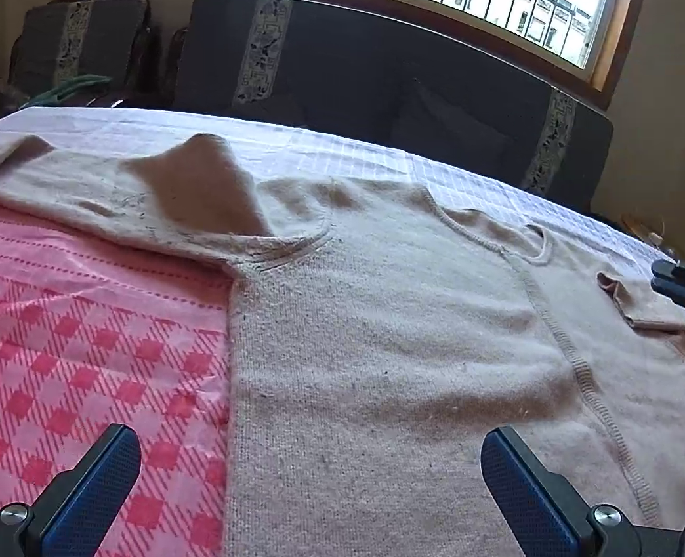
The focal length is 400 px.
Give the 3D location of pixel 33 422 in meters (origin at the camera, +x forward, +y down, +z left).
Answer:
(0.133, 0.062, 0.137)

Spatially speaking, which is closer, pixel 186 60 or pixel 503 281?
pixel 503 281

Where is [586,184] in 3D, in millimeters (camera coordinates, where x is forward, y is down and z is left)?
(1334, -379, -946)

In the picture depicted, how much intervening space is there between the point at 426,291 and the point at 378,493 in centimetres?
15.7

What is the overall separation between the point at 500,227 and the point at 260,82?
1066 millimetres

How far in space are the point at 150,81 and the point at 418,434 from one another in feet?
4.87

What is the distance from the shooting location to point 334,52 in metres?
1.16

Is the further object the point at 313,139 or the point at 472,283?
the point at 313,139

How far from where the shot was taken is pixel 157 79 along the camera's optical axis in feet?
4.02

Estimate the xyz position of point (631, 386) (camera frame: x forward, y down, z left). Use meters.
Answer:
(0.261, 0.081, -0.240)

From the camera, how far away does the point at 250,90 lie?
120.5cm

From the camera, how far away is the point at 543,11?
1.36m

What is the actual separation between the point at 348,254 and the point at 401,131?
1.01 m

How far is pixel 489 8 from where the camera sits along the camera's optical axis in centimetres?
139.0

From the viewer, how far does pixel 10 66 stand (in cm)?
102.3

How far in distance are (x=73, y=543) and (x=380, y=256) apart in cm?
27.4

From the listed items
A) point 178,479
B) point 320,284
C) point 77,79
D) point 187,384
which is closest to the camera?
point 178,479

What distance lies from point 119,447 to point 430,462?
138 millimetres

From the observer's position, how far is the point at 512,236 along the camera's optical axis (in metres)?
0.41

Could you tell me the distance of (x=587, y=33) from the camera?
1367mm

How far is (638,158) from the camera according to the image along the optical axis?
1.44m

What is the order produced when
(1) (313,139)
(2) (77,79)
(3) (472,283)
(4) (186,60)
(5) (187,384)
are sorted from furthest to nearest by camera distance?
(4) (186,60), (2) (77,79), (1) (313,139), (3) (472,283), (5) (187,384)
